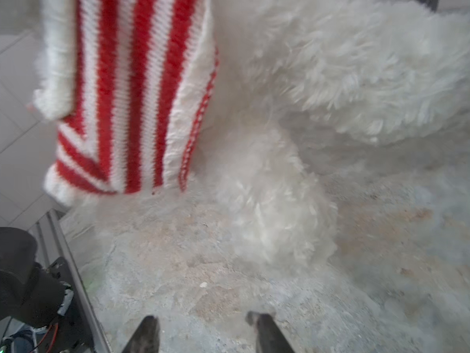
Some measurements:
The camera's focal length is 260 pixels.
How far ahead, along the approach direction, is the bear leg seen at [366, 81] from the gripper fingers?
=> Estimated 68 millimeters.
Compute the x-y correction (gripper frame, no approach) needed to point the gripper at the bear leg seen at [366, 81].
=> Move 79 millimeters to the right and 70 millimeters up.
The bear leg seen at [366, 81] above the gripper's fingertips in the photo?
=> Yes.
